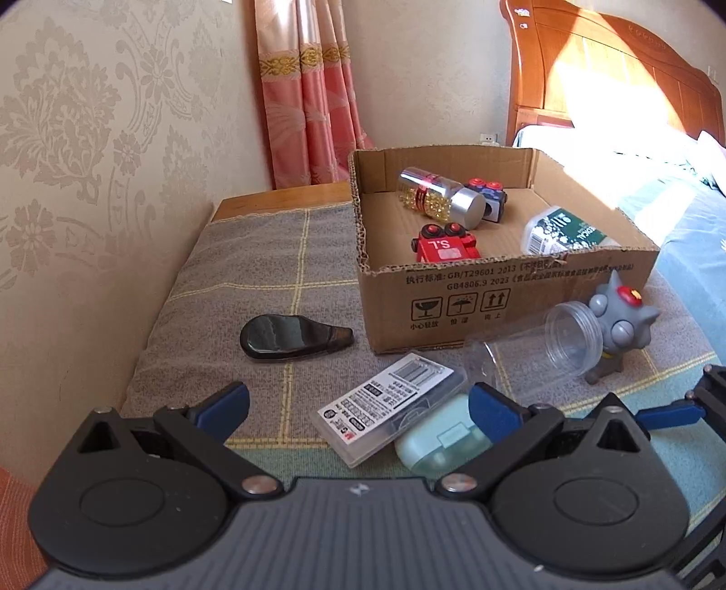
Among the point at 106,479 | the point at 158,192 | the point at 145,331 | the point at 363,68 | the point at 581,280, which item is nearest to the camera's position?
the point at 106,479

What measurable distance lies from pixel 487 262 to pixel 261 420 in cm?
18.0

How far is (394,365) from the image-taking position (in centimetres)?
22.9

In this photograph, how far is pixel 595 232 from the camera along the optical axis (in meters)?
0.248

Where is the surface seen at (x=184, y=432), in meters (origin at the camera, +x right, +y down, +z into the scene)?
(-0.048, 0.035, 0.079)

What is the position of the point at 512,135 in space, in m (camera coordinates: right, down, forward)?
(0.649, -0.718, 1.195)

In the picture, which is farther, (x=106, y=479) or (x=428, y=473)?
(x=428, y=473)

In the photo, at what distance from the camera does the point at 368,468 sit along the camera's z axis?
0.189 m

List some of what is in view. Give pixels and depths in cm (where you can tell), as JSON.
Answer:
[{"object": "green-labelled container", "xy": [563, 232], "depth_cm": 25.0}, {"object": "clear plastic case", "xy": [395, 404]}, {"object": "mint-green case", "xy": [436, 443], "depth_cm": 17.5}, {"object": "red toy", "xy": [445, 248], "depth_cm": 26.4}, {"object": "silver-capped bottle", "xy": [440, 200], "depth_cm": 32.3}]

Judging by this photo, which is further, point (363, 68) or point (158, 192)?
point (363, 68)

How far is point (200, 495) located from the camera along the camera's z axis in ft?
0.176

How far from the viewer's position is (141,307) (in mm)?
276

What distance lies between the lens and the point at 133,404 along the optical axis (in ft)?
0.712

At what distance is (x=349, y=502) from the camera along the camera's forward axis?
55 mm

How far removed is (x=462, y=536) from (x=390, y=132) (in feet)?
4.924

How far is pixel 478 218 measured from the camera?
0.330 meters

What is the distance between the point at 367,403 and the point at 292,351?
7.7 cm

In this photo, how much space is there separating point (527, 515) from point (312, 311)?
0.820ft
